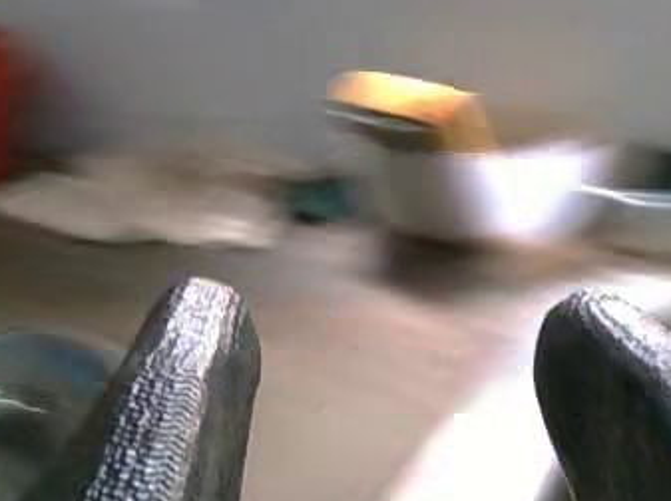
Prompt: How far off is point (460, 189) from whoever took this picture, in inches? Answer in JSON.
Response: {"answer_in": 15.5}

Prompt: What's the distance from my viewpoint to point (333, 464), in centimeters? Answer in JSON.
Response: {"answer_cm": 25.5}

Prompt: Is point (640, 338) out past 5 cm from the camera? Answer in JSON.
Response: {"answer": true}

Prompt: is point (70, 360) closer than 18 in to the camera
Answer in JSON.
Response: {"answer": true}

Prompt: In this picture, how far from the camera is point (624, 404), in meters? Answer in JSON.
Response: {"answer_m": 0.078}

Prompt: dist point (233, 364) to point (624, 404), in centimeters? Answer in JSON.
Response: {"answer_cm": 3.9}

